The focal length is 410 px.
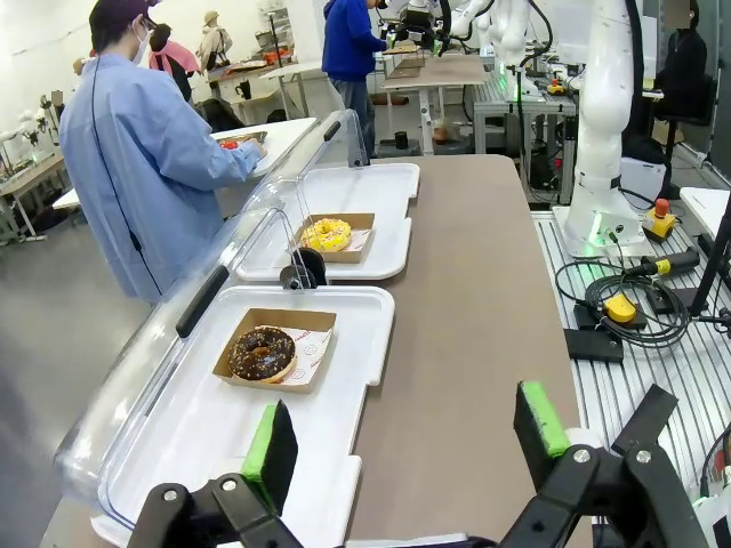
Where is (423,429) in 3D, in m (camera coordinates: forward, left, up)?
(0.450, -0.068, -0.172)

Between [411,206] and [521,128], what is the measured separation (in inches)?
68.46

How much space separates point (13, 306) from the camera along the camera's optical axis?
2.389m

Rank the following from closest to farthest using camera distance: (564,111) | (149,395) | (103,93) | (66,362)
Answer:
(149,395), (103,93), (66,362), (564,111)

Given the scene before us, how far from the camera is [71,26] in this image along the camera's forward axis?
11.621 feet

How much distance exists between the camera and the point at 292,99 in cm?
362.4

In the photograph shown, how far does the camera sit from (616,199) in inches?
32.51

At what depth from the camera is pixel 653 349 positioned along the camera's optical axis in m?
0.631

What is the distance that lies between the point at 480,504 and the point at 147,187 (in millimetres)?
842

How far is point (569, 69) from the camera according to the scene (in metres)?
2.237

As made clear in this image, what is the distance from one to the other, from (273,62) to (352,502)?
4.025 metres

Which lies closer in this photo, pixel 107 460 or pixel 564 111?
pixel 107 460

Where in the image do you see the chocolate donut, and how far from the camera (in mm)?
(263, 353), 533 mm

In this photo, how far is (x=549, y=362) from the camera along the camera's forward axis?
494 mm

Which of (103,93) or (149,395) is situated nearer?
(149,395)

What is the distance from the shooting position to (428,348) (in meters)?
0.547

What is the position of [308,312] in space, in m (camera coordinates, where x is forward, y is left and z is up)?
(0.585, 0.079, -0.046)

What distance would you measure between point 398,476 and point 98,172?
2.750 ft
